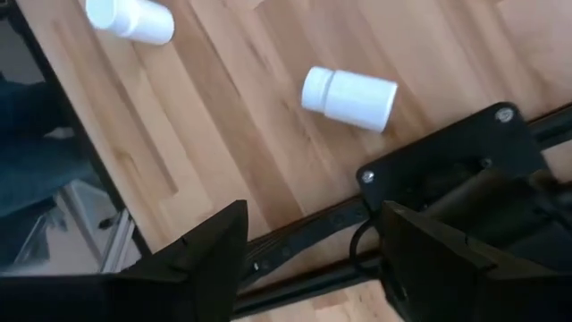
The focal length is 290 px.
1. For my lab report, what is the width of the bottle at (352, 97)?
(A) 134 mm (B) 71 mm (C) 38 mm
(C) 38 mm
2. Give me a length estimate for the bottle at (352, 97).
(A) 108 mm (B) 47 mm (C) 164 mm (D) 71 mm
(D) 71 mm
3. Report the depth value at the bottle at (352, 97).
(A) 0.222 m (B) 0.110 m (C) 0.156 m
(A) 0.222 m
